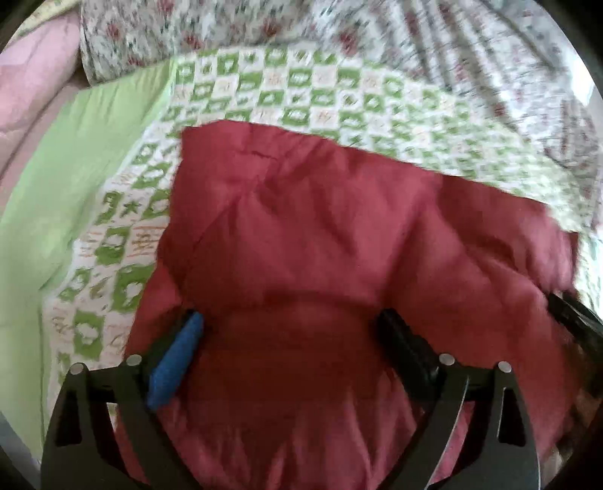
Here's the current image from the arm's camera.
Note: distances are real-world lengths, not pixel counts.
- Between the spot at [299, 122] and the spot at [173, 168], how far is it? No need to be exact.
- Roughly 172 millimetres.
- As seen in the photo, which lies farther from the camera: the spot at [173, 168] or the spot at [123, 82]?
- The spot at [123, 82].
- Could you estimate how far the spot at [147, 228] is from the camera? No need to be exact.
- Roughly 190 millimetres.
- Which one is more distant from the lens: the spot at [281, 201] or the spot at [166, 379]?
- The spot at [281, 201].
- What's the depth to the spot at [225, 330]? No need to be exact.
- Roughly 109 millimetres.
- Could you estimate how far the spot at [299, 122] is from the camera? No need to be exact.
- Roughly 281 millimetres.
